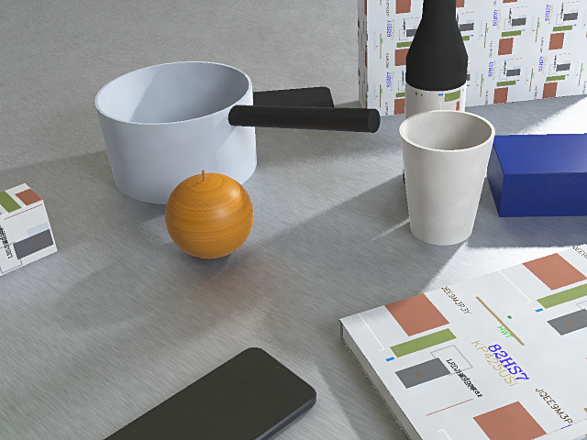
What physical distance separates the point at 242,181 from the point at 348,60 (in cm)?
37.8

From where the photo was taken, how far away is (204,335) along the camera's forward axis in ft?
2.018

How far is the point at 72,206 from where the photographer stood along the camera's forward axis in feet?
2.632

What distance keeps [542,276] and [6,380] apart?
1.448ft

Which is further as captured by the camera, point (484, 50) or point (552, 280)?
point (484, 50)

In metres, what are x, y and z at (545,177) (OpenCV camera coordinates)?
(0.239, -0.040, 0.708)

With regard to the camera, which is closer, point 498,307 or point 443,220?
point 498,307

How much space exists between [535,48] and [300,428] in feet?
1.992

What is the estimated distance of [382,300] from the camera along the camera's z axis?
25.20 inches

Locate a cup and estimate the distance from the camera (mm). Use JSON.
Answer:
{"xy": [444, 173], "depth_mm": 650}

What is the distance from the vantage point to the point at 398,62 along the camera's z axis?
907 millimetres

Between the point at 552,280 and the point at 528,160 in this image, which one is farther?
the point at 528,160

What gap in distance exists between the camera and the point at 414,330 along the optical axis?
57.6 centimetres

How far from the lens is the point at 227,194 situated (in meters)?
0.669

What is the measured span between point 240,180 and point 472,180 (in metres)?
0.268

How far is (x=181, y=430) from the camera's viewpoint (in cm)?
52.1

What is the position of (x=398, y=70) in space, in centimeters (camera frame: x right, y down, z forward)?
(12.8, -18.3, 91.2)

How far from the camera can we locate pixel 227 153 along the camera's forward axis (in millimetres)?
786
